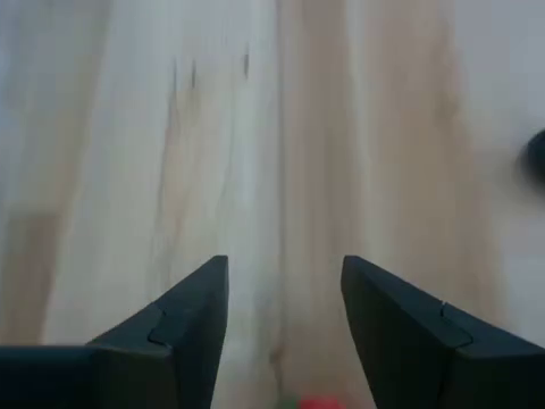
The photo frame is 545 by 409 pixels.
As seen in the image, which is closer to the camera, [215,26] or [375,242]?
[375,242]

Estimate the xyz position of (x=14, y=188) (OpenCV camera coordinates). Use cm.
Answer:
(-12.3, -0.8, 16.9)

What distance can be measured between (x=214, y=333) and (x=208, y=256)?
6.4 cm

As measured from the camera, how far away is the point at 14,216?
163 millimetres

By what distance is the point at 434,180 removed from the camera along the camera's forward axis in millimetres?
142

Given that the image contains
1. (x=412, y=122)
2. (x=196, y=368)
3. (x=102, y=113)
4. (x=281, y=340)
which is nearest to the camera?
(x=196, y=368)

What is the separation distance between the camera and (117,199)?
6.24 inches

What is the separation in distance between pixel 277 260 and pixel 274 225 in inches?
0.55

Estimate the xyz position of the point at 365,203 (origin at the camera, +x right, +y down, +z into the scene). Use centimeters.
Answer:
(3.5, 0.0, 14.2)

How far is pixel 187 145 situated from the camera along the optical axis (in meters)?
0.163

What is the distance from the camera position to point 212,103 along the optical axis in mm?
169

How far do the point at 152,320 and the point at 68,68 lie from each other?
180 millimetres

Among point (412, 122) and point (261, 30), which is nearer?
point (412, 122)

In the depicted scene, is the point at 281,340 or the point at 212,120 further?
the point at 212,120

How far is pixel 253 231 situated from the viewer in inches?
5.70

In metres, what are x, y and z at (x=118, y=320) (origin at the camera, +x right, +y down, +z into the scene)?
(-0.060, 0.045, 0.140)

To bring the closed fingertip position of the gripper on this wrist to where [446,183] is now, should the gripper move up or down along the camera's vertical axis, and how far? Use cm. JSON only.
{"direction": "up", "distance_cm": 2.8}

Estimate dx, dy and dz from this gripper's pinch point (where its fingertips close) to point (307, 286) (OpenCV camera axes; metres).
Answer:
(0.007, 0.010, 0.025)

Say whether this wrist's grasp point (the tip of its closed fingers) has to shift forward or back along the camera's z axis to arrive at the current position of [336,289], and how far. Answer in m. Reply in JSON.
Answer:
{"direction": "forward", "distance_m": 0.023}

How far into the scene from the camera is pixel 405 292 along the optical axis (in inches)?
3.18

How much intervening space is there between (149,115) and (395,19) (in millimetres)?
122

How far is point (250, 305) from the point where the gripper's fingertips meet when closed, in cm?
3.3

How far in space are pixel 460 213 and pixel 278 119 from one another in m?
0.081

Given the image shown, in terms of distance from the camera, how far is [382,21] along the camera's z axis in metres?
0.171

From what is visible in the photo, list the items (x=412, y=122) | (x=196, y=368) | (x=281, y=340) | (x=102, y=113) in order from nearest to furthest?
(x=196, y=368), (x=281, y=340), (x=412, y=122), (x=102, y=113)

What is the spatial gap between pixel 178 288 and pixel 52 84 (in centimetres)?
16.6

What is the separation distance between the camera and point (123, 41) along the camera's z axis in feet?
0.628
